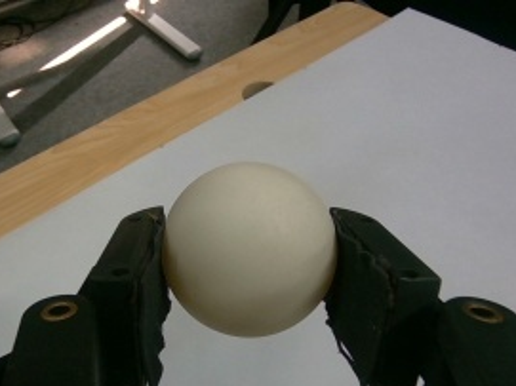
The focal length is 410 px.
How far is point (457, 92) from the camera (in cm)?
43.7
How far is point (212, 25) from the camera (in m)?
1.72
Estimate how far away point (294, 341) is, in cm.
28.8
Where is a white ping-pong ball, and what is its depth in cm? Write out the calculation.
Location: (229, 293)
Endpoints: (164, 249), (336, 249)
Apparent span = 336 - 164 = 172 px
Real span ≈ 3.8 cm
Distance = focal length * real span / apparent span = 410 * 3.8 / 172 = 9.1 cm
